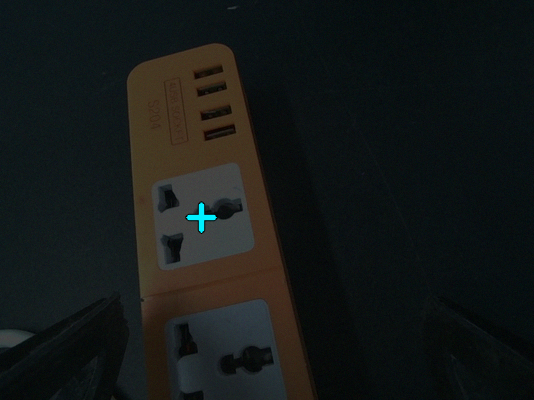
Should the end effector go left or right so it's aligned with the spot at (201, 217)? Left.
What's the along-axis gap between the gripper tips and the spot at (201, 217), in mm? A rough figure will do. 34 mm.
